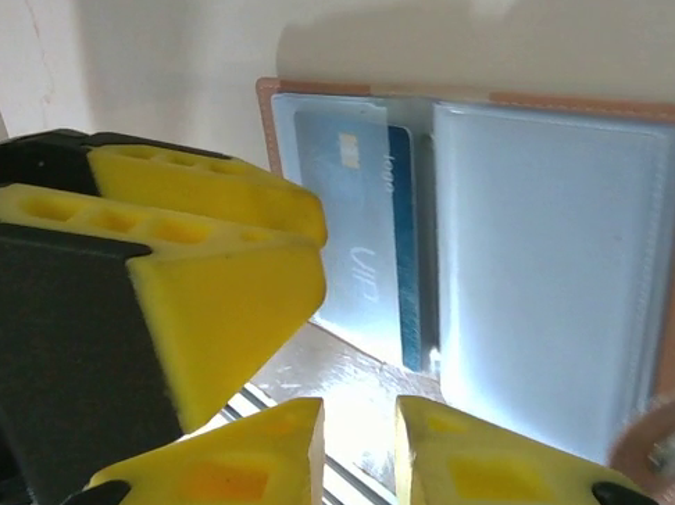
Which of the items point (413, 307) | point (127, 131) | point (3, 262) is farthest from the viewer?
point (127, 131)

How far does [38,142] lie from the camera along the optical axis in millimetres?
142

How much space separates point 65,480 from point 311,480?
0.196ft

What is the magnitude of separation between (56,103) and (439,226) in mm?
373

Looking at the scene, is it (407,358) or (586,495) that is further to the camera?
(407,358)

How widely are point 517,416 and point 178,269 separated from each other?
0.375ft

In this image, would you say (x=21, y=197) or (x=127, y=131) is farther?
(x=127, y=131)

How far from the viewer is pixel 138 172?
0.466ft

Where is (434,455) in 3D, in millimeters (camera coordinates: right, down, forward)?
(12, 26, 71)

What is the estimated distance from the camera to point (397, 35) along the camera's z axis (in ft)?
0.50

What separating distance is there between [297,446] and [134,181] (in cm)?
9.5

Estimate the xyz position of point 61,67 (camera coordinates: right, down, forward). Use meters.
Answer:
(-0.193, -0.130, 0.380)

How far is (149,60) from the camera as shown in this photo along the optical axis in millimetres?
275

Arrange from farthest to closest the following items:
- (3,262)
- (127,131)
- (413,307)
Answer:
(127,131), (413,307), (3,262)

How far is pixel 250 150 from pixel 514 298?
13.5cm

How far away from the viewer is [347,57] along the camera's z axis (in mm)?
172

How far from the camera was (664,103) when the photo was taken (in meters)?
0.11

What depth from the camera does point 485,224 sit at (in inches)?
5.67

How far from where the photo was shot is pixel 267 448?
0.07 metres

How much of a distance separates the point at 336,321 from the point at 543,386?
0.294 ft

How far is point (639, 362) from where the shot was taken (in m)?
0.13

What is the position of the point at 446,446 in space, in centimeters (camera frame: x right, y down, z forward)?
(1.4, 2.6, 7.3)

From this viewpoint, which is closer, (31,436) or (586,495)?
(586,495)
